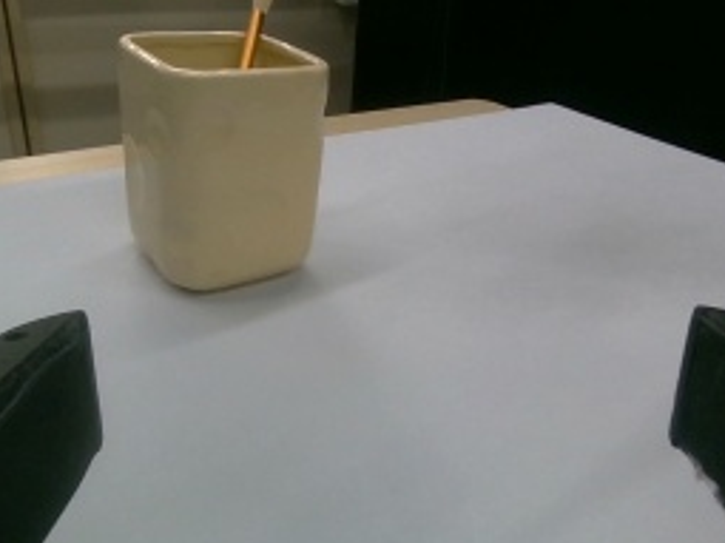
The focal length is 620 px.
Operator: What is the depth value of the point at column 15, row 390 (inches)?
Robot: 2.7in.
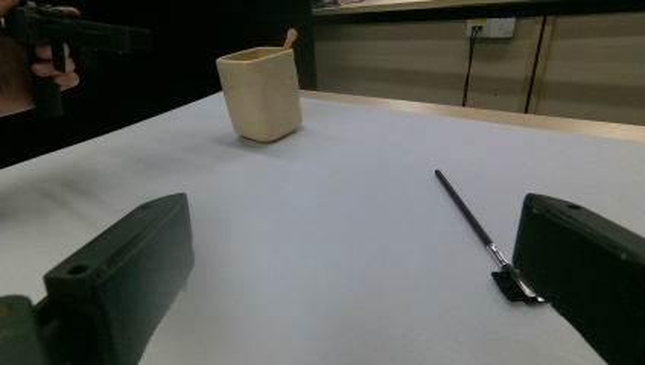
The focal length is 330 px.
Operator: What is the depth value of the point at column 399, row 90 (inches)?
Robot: 62.9in.
